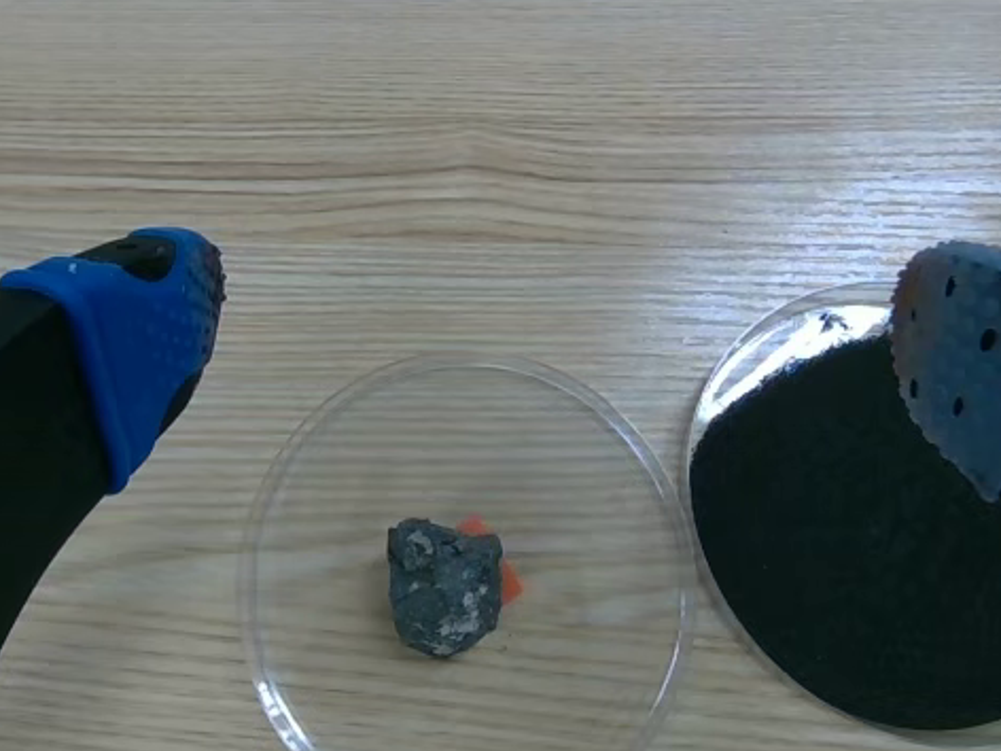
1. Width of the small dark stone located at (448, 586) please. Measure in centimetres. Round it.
2
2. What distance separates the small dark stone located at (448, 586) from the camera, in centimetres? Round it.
16
